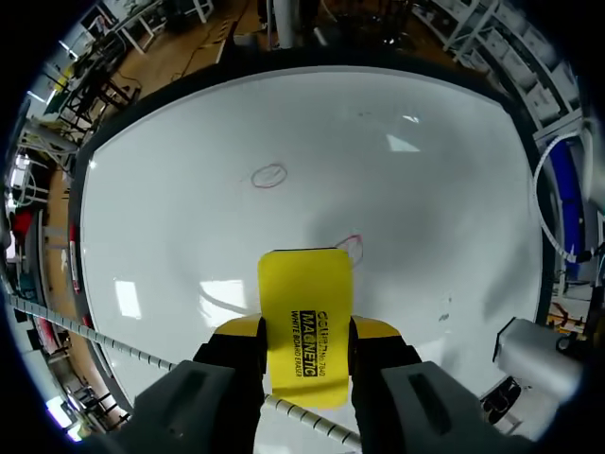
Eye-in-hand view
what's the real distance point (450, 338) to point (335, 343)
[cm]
19.7 cm
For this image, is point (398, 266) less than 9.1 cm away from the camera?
no
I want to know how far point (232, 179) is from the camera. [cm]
18.6 cm
